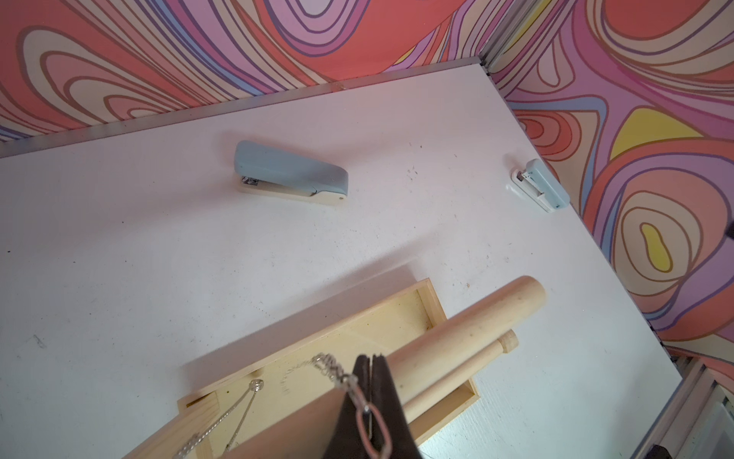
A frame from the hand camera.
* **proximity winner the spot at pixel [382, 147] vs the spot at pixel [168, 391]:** the spot at pixel [168, 391]
